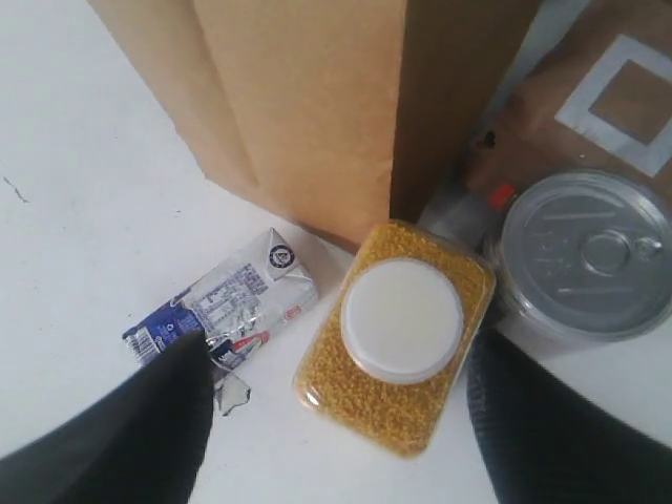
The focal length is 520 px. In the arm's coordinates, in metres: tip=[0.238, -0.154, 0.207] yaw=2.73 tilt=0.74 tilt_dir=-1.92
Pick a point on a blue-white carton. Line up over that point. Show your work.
Blue-white carton: at (226, 305)
Where the gripper would land: (351, 391)
Gap right in the image ≈ -0.070 m
Gap up in the image ≈ 0.053 m
Image right, in the arm's axes = (cos(yaw), sin(yaw)) = (cos(2.73), sin(2.73)) = (-0.916, 0.400)
Image up, in the arm's axes = (-sin(yaw), cos(yaw)) = (-0.400, -0.916)
Move = gap right × image right + gap up × image up = -0.070 × (-0.916, 0.400) + 0.053 × (-0.400, -0.916) = (0.043, -0.077) m
New position = tip + move = (0.238, -0.154) + (0.043, -0.077) = (0.281, -0.231) m
Distance to move = √(0.043² + (-0.077)²) = 0.088 m
Lined up before the move (within 0.02 m)? 0.088 ≥ 0.02, so no
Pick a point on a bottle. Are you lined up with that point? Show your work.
Bottle: at (396, 336)
Where the gripper would land: (351, 391)
Gap right in the image ≈ 0.016 m
Gap up in the image ≈ 0.016 m
Image right, in the arm's axes = (cos(yaw), sin(yaw)) = (cos(2.73), sin(2.73)) = (-0.916, 0.400)
Image up, in the arm's axes = (-sin(yaw), cos(yaw)) = (-0.400, -0.916)
Move = gap right × image right + gap up × image up = 0.016 × (-0.916, 0.400) + 0.016 × (-0.400, -0.916) = (-0.021, -0.008) m
New position = tip + move = (0.238, -0.154) + (-0.021, -0.008) = (0.217, -0.162) m
Distance to move = √((-0.021)² + (-0.008)²) = 0.022 m
Lined up (within 0.02 m)? 0.022 ≥ 0.02, so no
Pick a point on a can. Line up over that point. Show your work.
Can: at (583, 257)
Where the gripper would land: (351, 391)
Gap right in the image ≈ 0.097 m
Gap up in the image ≈ 0.054 m
Image right, in the arm's axes = (cos(yaw), sin(yaw)) = (cos(2.73), sin(2.73)) = (-0.916, 0.400)
Image up, in the arm's axes = (-sin(yaw), cos(yaw)) = (-0.400, -0.916)
Move = gap right × image right + gap up × image up = 0.097 × (-0.916, 0.400) + 0.054 × (-0.400, -0.916) = (-0.110, -0.011) m
New position = tip + move = (0.238, -0.154) + (-0.110, -0.011) = (0.128, -0.165) m
Distance to move = √((-0.110)² + (-0.011)²) = 0.111 m
Lined up before the move (within 0.02 m)? 0.111 ≥ 0.02, so no
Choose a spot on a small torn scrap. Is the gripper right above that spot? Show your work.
Small torn scrap: at (232, 390)
Where the gripper would land: (351, 391)
Gap right in the image ≈ -0.076 m
Gap up in the image ≈ 0.012 m
Image right, in the arm's axes = (cos(yaw), sin(yaw)) = (cos(2.73), sin(2.73)) = (-0.916, 0.400)
Image up, in the arm's axes = (-sin(yaw), cos(yaw)) = (-0.400, -0.916)
Move = gap right × image right + gap up × image up = -0.076 × (-0.916, 0.400) + 0.012 × (-0.400, -0.916) = (0.065, -0.041) m
New position = tip + move = (0.238, -0.154) + (0.065, -0.041) = (0.303, -0.195) m
Distance to move = √(0.065² + (-0.041)²) = 0.077 m
Lined up (within 0.02 m)? 0.077 ≥ 0.02, so no
